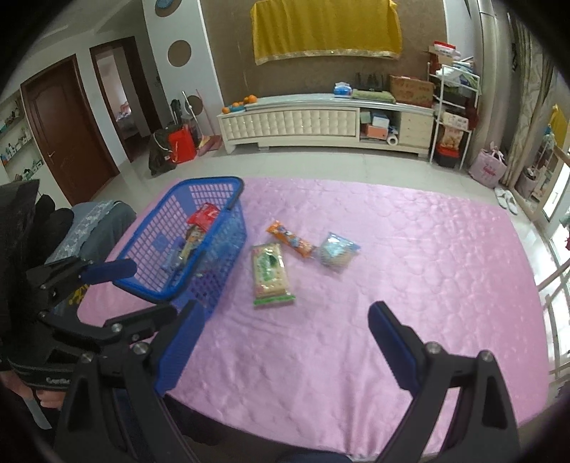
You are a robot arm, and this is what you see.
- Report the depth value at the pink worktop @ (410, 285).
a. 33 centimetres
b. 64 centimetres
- a
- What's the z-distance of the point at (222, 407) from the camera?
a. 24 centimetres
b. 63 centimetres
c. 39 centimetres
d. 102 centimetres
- a
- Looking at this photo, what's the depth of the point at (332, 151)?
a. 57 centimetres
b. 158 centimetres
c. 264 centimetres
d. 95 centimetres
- b
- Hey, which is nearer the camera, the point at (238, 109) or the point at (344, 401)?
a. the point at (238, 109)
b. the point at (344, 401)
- b
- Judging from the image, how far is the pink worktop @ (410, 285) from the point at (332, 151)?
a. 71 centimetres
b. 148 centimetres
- b
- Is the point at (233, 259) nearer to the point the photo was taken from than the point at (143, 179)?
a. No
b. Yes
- b
